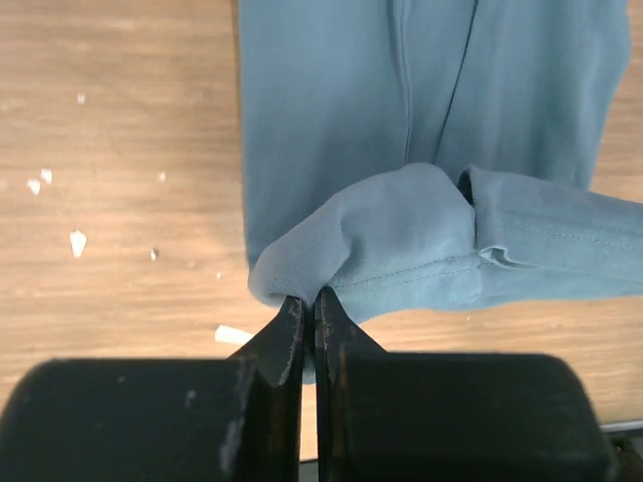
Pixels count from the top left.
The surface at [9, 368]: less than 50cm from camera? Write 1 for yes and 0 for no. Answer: 1
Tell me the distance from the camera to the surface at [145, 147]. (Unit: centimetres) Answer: 23.7cm
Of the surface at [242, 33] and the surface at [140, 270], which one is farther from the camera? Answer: The surface at [140, 270]
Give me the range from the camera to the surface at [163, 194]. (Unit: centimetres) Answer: 25.0cm
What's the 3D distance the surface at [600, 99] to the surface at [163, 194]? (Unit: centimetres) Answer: 30.2cm
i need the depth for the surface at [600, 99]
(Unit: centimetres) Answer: 27.0cm
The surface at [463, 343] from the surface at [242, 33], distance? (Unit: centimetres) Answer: 29.3cm
